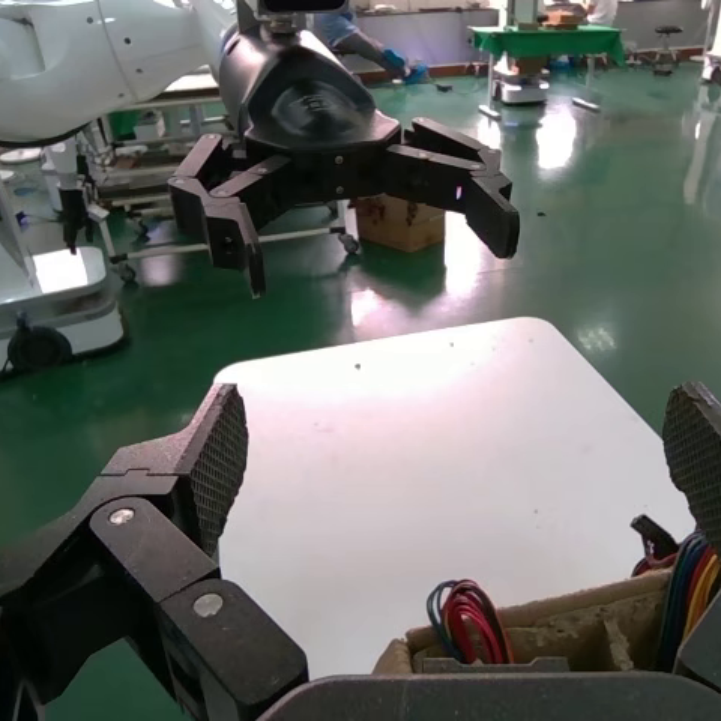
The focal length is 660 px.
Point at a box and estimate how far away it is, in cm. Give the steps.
Location: (398, 224)
Edge pixels: (357, 214), (443, 235)
Apparent size = √((443 - 357)² + (235 - 214)²) = 89 px
Actual size ≈ 44.7 cm
Distance from the camera = focal length · actual size / apparent size = 660 · 44.7 / 89 = 331.5 cm
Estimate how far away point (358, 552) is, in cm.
71.7
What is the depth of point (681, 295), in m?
2.747
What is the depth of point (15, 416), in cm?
214.6
